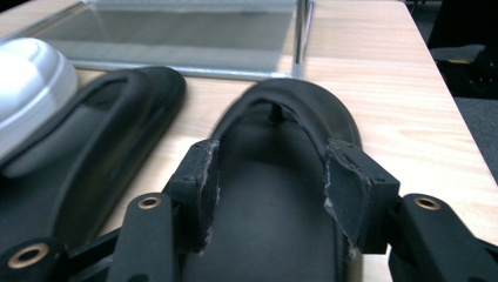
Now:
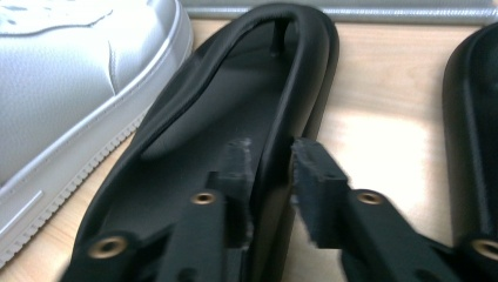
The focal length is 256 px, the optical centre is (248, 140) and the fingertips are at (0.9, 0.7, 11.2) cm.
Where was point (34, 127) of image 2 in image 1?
out of view
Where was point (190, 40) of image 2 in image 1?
[73, 87]
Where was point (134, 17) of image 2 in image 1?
[15, 70]
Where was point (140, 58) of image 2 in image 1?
[17, 101]
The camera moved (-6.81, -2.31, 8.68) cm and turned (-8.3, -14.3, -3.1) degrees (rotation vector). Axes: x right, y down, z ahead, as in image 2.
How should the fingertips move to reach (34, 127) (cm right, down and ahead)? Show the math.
In image 1: out of view, so can't triangulate
Depth: about 14.0 cm
Right of the camera = (x - centre x) * depth / focal length = (34 - 248) * 14.0 / 256 = -11.7 cm
Down from the camera = (y - centre y) * depth / focal length = (127 - 140) * 14.0 / 256 = -0.7 cm
Offset = (right, down, depth) - fingertips = (-11.7, -0.7, 14.0) - (0.9, 0.7, 11.2) = (-12.6, -1.4, 2.8) cm
Would closing now pinch that exact spot? no
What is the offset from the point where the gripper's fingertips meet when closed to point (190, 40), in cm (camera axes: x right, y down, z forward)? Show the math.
In image 1: (73, 87)
Lens distortion: small
With the camera's turn undone = (73, 87) rotated by (8.3, 14.3, 3.1) degrees = (153, 49)
Parallax in x = 153 - 190 = -37 px
Pixels from centre = 153 - 248 = -95 px
Depth = (focal length * move right - pixels from centre * move ahead) / parallax = (256 * (-6.81) - (-95) * 8.68) / (-37) = (-1743.36 - (-824.6)) / (-37) = -918.76 / (-37) = 24.8 cm
Right of the camera = (x - centre x) * depth / focal length = (190 - 248) * 24.8 / 256 = -5.6 cm
Down from the camera = (y - centre y) * depth / focal length = (40 - 140) * 24.8 / 256 = -9.7 cm
Offset = (right, down, depth) - fingertips = (-5.6, -9.7, 24.8) - (0.9, 0.7, 11.2) = (-6.5, -10.4, 13.6) cm
Would closing now pinch that exact spot? no
